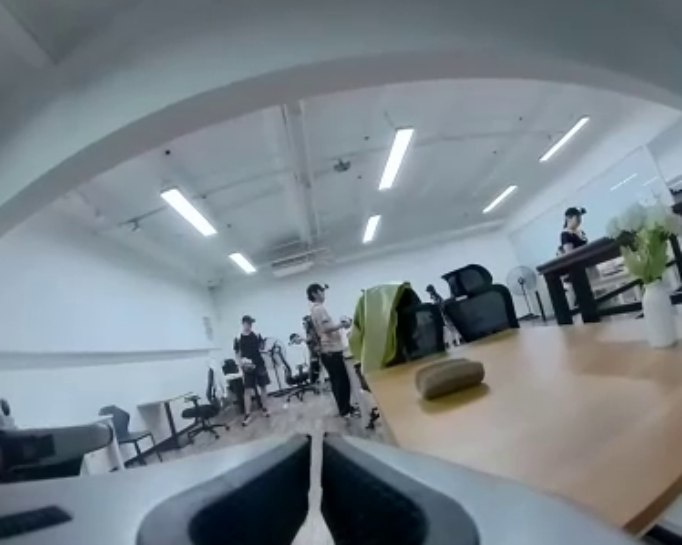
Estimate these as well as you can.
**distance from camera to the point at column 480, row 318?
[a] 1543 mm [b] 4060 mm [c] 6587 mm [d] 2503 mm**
[a] 1543 mm

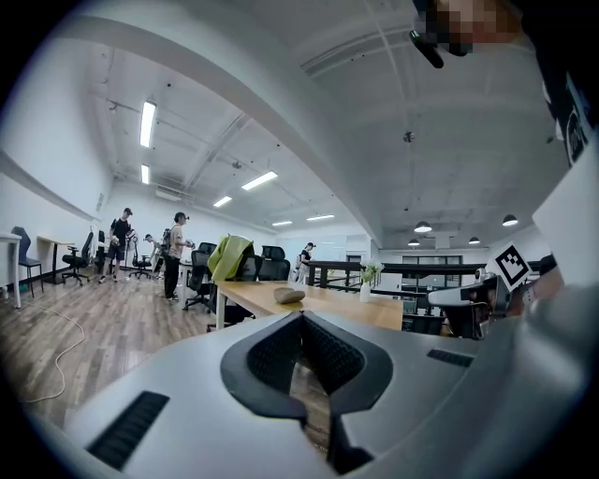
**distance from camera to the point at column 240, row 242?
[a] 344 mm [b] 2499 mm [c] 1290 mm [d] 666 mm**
[c] 1290 mm

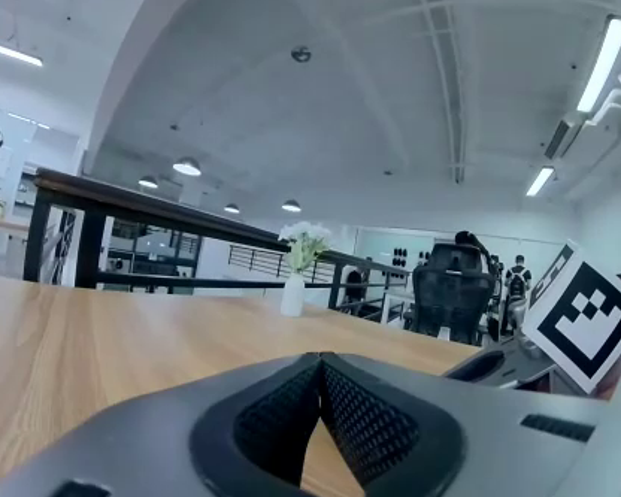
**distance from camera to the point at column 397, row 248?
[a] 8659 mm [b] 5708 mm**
[b] 5708 mm

